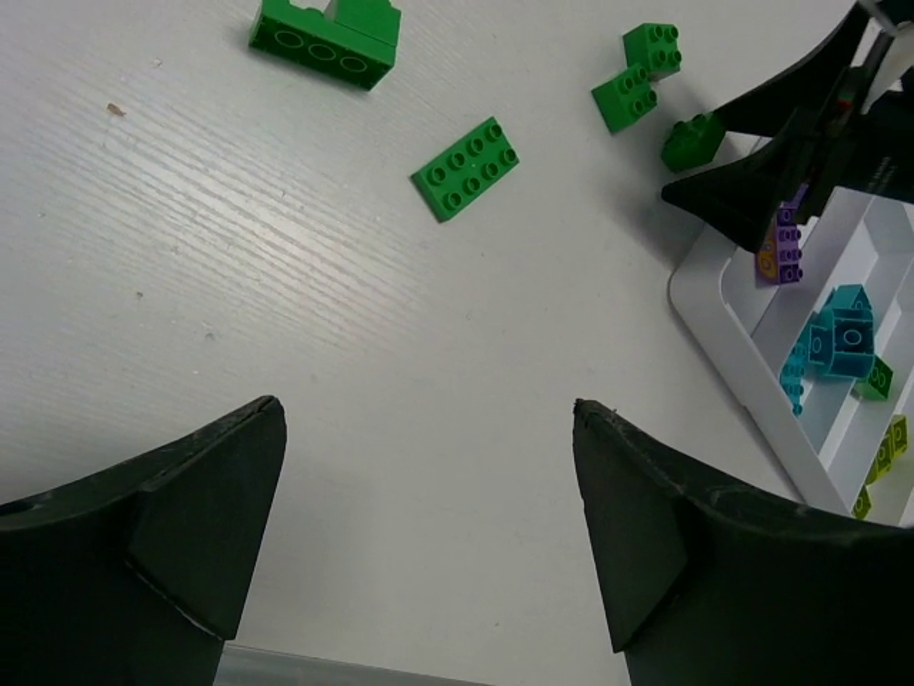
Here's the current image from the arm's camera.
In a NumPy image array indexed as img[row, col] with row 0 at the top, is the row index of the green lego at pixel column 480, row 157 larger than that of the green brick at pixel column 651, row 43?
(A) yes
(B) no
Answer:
A
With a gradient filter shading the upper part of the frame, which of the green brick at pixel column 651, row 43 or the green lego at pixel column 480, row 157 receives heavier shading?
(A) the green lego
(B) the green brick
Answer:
B
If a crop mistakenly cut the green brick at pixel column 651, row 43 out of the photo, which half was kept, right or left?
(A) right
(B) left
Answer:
B
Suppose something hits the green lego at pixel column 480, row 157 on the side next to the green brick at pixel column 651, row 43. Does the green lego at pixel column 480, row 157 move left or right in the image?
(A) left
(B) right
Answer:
A
